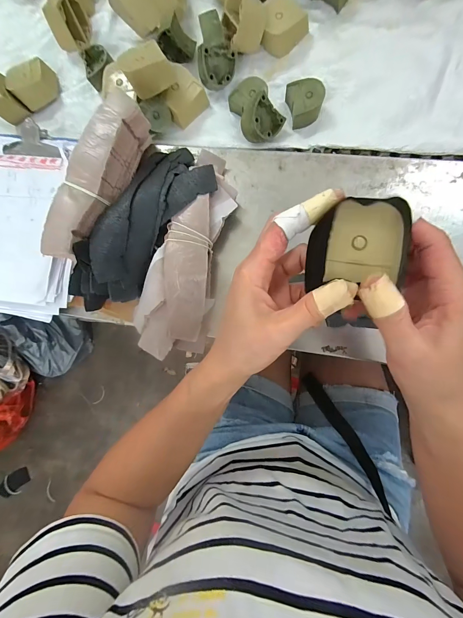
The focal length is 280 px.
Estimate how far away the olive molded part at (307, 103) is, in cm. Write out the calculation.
Edges: (305, 78), (305, 127)
True span ≈ 6.1 cm
Apparent span = 127 − 78 = 49 px
Depth = focal length × true span ÷ apparent span = 280 × 6.1 ÷ 49 = 34.9 cm
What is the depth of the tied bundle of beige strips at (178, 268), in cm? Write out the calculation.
Edges: (210, 152), (162, 360)
True span ≈ 24.3 cm
Apparent span = √((210 − 162)² + (360 − 152)²) = 213 px
Depth = focal length × true span ÷ apparent span = 280 × 24.3 ÷ 213 = 31.9 cm
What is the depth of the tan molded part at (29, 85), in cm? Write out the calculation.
Edges: (15, 65), (53, 102)
True span ≈ 7.5 cm
Apparent span = √((53 − 15)² + (102 − 65)²) = 53 px
Depth = focal length × true span ÷ apparent span = 280 × 7.5 ÷ 53 = 39.6 cm
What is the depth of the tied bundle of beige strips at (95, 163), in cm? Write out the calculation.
Edges: (134, 100), (48, 256)
True span ≈ 20.1 cm
Apparent span = √((134 − 48)² + (256 − 100)²) = 178 px
Depth = focal length × true span ÷ apparent span = 280 × 20.1 ÷ 178 = 31.6 cm
